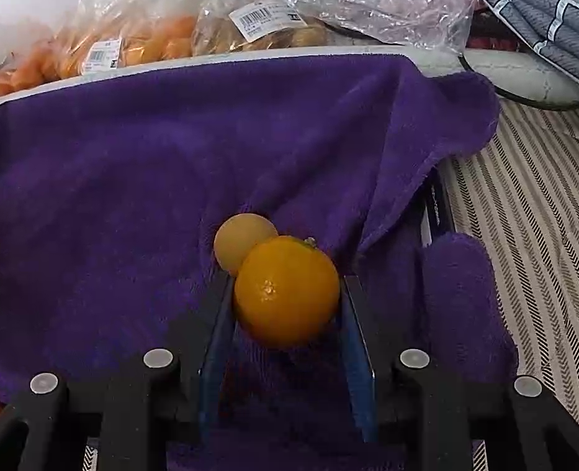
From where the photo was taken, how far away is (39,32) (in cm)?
34.4

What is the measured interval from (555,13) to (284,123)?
189 millimetres

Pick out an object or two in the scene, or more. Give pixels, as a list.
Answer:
- paler yellow round fruit [242, 242]

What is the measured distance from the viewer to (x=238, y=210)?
172 millimetres

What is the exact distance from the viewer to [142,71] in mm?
231

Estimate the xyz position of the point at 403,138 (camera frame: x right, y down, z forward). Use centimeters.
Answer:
(5.1, -4.2, 16.2)

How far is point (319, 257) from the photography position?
0.117 meters

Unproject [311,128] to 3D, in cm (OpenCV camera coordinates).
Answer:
(1.1, -5.6, 19.4)

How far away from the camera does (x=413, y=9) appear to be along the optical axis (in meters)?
0.197

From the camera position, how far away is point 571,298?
5.17 inches

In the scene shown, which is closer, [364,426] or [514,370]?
[364,426]

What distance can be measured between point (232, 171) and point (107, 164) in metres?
0.091

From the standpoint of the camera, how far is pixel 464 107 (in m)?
0.182

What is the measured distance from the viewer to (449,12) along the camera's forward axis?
185mm

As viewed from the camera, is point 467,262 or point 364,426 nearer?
point 364,426

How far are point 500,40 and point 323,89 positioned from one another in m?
0.146

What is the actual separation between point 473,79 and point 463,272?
128 millimetres

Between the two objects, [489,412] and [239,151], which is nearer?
[489,412]
